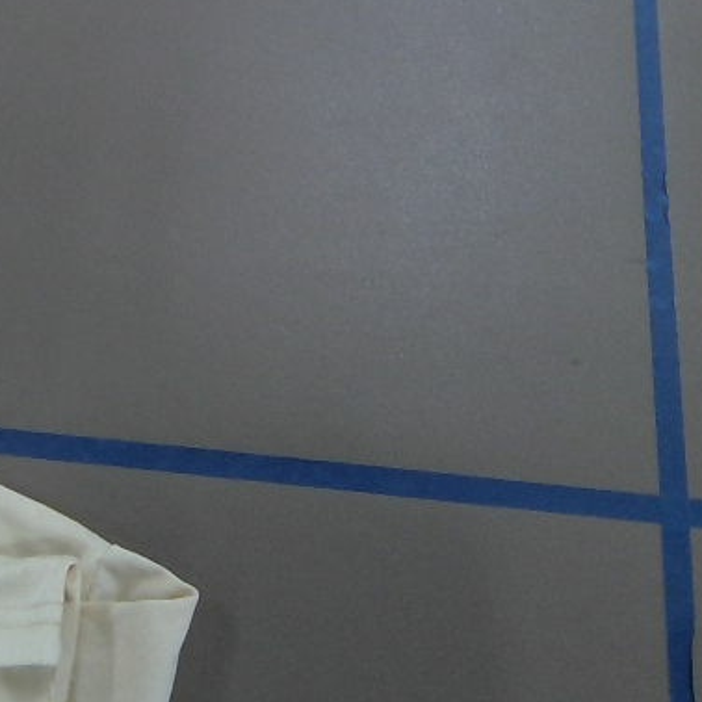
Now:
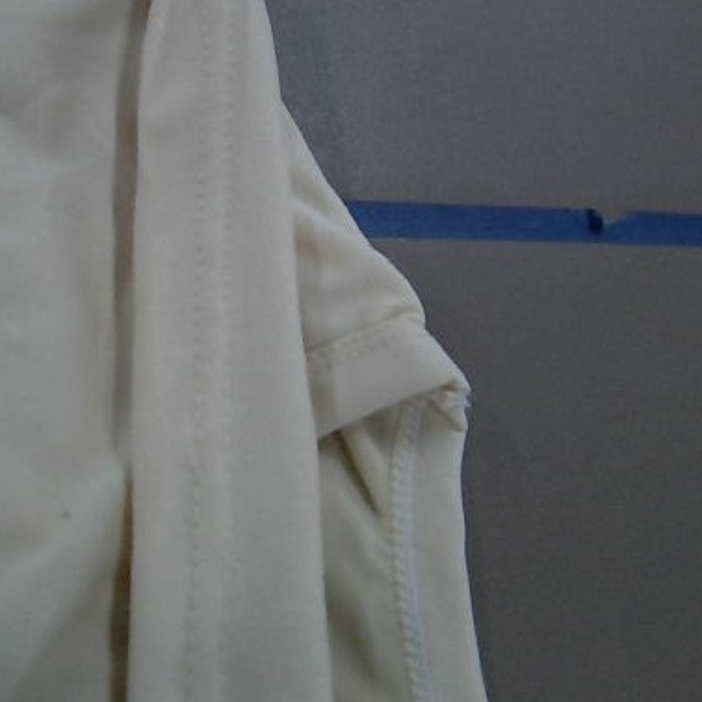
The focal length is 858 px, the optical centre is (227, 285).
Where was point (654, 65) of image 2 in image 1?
[56, 309]
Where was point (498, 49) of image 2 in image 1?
out of view
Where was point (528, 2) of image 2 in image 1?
out of view
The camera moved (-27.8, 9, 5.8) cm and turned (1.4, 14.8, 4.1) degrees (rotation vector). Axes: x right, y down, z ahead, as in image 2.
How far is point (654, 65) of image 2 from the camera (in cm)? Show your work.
Same point in image 1: (56, 309)
Lens distortion: small
Corrected for the turn = (56, 309) rotated by (-1.4, -14.8, -4.1) degrees = (-190, 355)
Disparity in x = -190 - 654 = -844 px
Pixels from centre = -190 - 227 = -417 px
Depth = (focal length · move right - pixels from centre · move ahead) / disparity = (858 · (-27.8) - (-417) · 5.8) / (-844) = (-23852.4 - (-2418.6)) / (-844) = -21433.8 / (-844) = 25.4 cm
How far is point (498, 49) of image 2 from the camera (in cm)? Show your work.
Same point in image 1: out of view, so can't triangulate
Depth ≈ 24.5 cm
